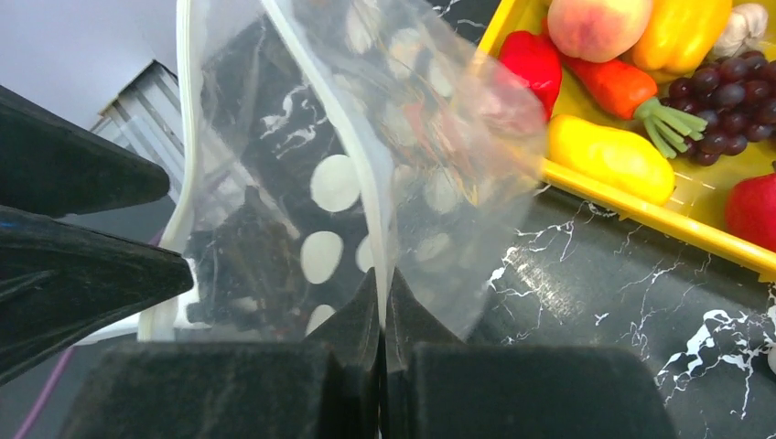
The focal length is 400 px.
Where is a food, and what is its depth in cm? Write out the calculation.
Location: (607, 153)
Endpoints: (548, 128), (675, 181)
Size in the image = √((675 - 548)² + (181 - 128)²) = 138 px
Actual size ≈ 11.5 cm
Distance from the camera = focal length × actual size / size in the image = 400 × 11.5 / 138 = 33.3 cm
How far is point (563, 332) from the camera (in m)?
0.370
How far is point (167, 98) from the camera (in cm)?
49.2
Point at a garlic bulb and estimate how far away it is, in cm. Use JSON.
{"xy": [748, 22], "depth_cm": 35.3}
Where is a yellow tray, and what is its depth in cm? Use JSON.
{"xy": [694, 208], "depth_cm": 36.9}
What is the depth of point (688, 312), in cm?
35.8
